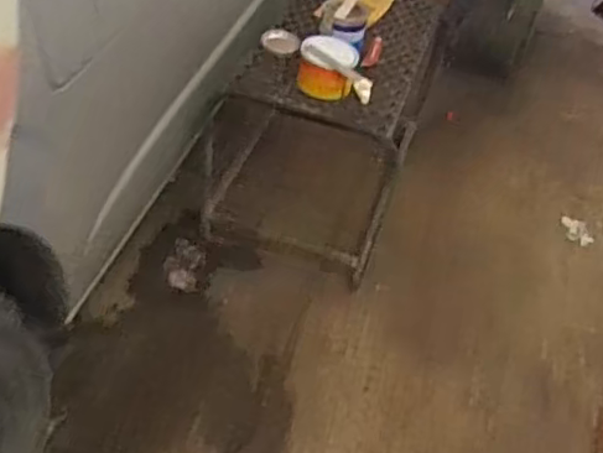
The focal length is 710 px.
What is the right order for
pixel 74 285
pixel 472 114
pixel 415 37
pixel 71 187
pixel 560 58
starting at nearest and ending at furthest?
1. pixel 71 187
2. pixel 74 285
3. pixel 415 37
4. pixel 472 114
5. pixel 560 58

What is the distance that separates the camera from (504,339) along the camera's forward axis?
172.0 centimetres

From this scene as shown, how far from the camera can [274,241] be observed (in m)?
1.86

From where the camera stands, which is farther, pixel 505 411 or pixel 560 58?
pixel 560 58

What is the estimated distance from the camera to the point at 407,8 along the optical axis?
1888mm

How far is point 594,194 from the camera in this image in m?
2.10

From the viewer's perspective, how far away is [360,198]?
81.55 inches

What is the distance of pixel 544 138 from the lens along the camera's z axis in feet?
7.68

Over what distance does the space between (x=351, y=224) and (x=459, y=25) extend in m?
0.90

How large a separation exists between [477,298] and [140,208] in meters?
0.87

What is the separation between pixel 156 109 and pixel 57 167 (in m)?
0.37

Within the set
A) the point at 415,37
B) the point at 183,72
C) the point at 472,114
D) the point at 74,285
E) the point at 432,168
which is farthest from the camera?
the point at 472,114

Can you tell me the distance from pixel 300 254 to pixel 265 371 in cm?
34.2

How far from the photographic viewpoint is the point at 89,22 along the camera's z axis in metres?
1.08

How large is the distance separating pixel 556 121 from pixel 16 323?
73.31 inches

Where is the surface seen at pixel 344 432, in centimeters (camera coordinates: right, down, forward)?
(9.4, 44.6, 155.9)

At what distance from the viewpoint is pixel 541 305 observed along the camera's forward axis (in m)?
1.82

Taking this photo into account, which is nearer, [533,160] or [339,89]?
[339,89]

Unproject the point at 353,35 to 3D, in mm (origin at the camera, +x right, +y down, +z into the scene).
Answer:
(118, -433, 1604)

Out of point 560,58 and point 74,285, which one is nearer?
point 74,285

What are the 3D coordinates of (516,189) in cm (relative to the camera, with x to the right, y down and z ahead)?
(65.2, -11.1, 215.2)

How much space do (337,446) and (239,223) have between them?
2.082ft

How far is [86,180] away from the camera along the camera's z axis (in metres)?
1.21
